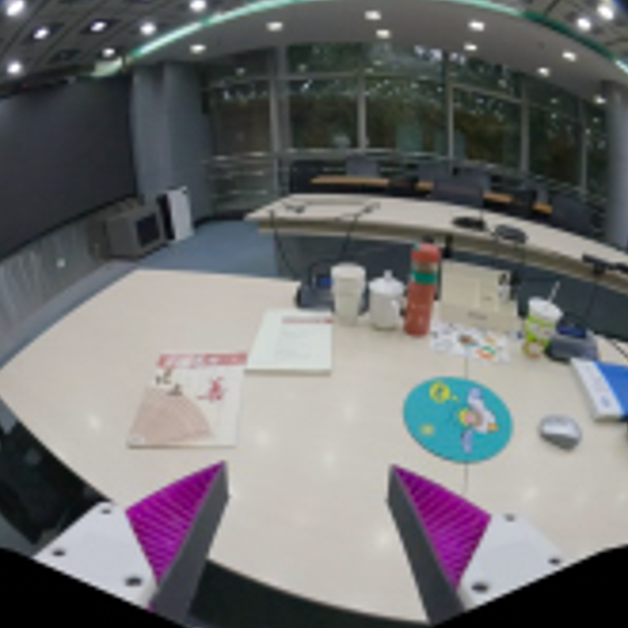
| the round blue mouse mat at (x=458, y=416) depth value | 21.9 in |
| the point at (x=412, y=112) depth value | 169.2 in |
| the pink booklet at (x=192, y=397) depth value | 24.7 in |
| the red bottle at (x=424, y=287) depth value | 29.2 in |
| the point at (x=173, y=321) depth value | 35.7 in |
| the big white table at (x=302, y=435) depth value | 21.4 in |
